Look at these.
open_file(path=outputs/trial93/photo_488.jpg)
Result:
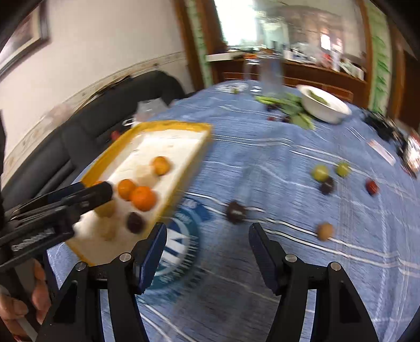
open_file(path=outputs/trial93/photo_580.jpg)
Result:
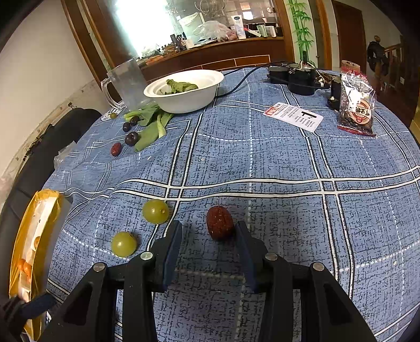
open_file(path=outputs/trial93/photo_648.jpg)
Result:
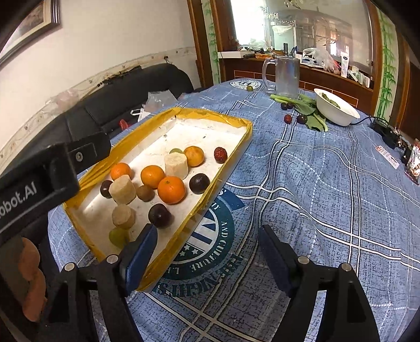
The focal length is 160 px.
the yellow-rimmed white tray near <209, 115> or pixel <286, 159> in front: pixel <286, 159>
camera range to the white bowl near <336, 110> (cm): 28.6
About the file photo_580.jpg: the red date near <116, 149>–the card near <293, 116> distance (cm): 30.2
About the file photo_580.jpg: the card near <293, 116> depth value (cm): 20.9
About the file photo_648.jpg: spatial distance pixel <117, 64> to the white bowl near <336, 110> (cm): 139.6
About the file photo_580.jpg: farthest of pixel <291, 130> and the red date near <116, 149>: red date near <116, 149>
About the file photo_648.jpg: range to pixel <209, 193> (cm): 17.3
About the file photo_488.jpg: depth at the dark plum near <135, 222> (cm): 17.9
